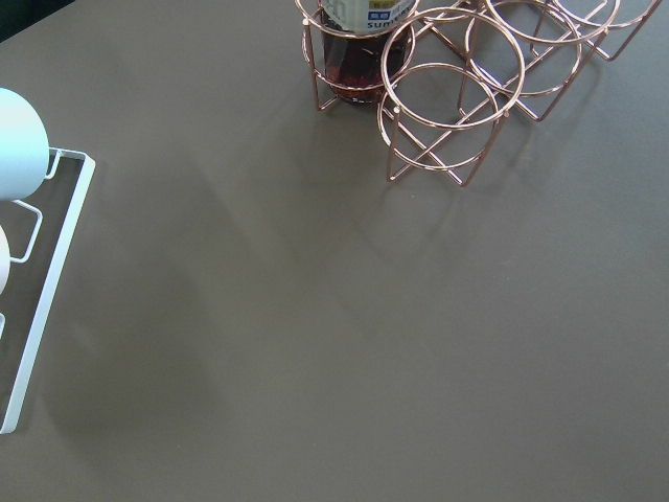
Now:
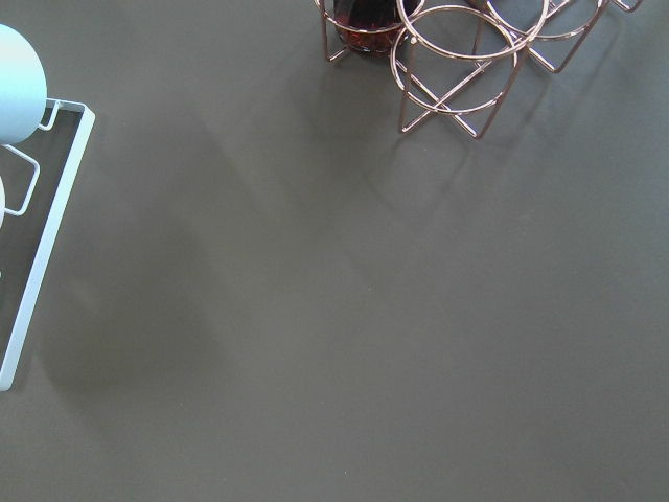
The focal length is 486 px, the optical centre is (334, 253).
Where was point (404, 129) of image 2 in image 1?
[391, 177]
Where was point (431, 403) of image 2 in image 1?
[418, 445]
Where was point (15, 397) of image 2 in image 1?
[19, 439]
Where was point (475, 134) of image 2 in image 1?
[460, 182]
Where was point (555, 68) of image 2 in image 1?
[538, 117]
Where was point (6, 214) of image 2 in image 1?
[11, 262]
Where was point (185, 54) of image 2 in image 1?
[182, 103]
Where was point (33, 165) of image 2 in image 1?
[36, 214]
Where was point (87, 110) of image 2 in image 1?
[87, 158]
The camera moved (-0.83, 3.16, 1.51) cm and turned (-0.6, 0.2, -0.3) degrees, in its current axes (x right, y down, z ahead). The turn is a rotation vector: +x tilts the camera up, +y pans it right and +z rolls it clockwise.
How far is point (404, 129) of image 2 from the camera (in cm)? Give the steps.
Match in image 1: (391, 177)
Lens distortion: small
With the camera's turn undone = (391, 177) rotated by (0.6, -0.2, 0.3) degrees = (390, 172)
Parallax in y = 172 - 129 = 43 px
Pixels from centre = 172 - 253 = -81 px
Depth = (focal length * move down - pixels from centre * move ahead) / parallax = (486 * 3.16 - (-81) * 1.51) / 43 = (1535.76 - (-122.31)) / 43 = 1658.07 / 43 = 38.6 cm
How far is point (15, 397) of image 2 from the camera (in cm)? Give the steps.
Match in image 1: (19, 439)
Lens distortion: small
With the camera's turn undone = (19, 439) rotated by (0.6, -0.2, 0.3) degrees = (17, 432)
Parallax in y = 432 - 397 = 35 px
Pixels from centre = 432 - 253 = 179 px
Depth = (focal length * move down - pixels from centre * move ahead) / parallax = (486 * 3.16 - 179 * 1.51) / 35 = (1535.76 - 270.29) / 35 = 1265.47 / 35 = 36.2 cm
